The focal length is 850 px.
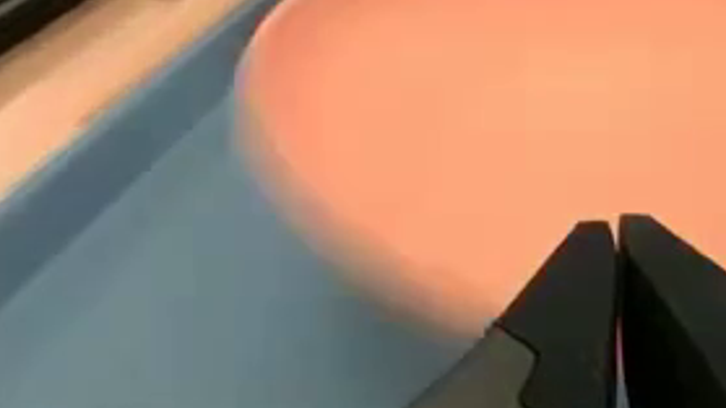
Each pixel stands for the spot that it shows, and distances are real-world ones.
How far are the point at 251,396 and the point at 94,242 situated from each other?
99 mm

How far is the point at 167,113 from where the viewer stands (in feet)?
1.263

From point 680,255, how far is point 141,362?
24.3 centimetres

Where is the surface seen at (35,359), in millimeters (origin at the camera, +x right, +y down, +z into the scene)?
(-104, 49, 307)

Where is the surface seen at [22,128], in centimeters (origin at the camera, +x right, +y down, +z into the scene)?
(-15.0, -3.6, 41.4)

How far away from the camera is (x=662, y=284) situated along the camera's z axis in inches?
3.19

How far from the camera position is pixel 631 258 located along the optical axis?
9.0 centimetres

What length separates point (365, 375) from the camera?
29.1 centimetres

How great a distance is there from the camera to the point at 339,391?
0.944ft

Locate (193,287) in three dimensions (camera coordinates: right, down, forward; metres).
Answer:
(-0.059, 0.029, 0.327)

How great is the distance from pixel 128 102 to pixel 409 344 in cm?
16.2

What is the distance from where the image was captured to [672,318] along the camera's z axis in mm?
75

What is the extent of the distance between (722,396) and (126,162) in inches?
12.97

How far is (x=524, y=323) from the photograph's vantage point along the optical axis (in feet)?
0.244

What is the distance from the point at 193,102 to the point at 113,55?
0.279ft

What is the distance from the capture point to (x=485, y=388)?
0.065 meters

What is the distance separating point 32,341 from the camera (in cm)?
31.3
